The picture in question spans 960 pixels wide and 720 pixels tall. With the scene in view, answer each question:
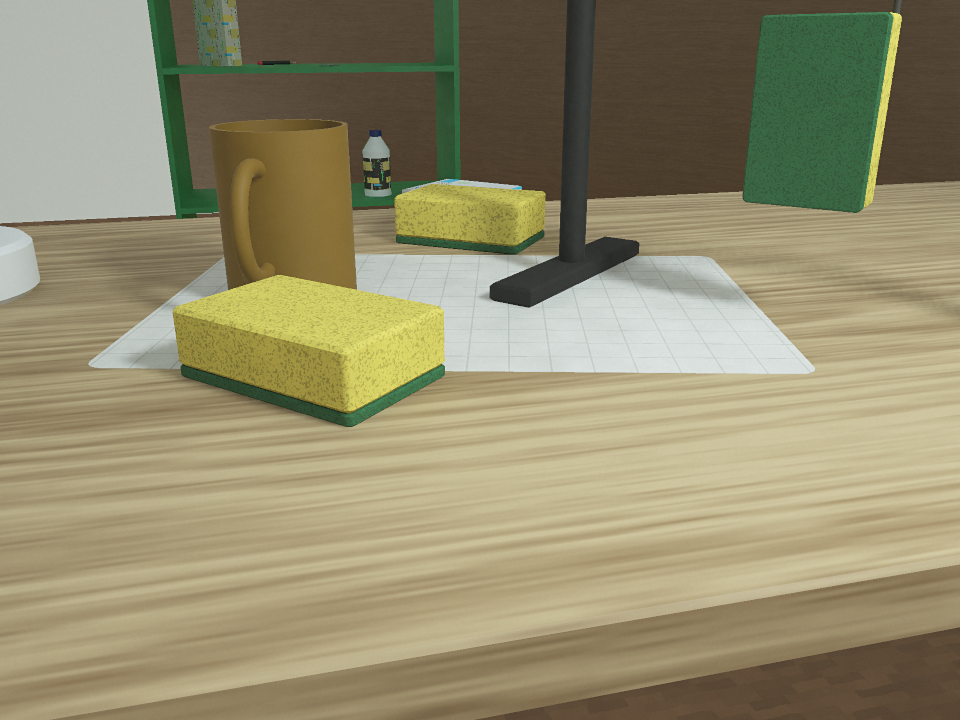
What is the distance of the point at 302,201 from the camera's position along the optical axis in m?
0.483

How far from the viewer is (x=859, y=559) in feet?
0.865

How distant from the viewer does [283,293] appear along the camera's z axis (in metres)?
0.415

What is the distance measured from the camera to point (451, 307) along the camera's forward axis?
1.678 feet

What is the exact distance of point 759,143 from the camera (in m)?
0.455

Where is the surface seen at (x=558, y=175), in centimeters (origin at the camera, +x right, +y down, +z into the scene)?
(38.3, -90.1, 405.1)

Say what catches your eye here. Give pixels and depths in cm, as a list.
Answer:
- sponge [470,218]: 63.9 cm

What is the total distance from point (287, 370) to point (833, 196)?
0.298 metres

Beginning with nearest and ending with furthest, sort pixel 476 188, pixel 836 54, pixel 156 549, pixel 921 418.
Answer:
pixel 156 549 < pixel 921 418 < pixel 836 54 < pixel 476 188

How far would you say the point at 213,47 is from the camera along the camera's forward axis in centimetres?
182.2

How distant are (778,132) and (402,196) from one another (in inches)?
12.07

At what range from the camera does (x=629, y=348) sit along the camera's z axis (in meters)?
0.443

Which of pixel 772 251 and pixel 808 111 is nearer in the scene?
pixel 808 111

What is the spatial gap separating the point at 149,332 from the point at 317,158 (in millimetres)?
138

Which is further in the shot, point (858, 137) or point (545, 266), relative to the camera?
point (545, 266)

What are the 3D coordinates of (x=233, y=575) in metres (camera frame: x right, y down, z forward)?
(-0.076, 0.067, 0.257)

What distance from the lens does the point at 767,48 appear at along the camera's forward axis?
43.8 centimetres
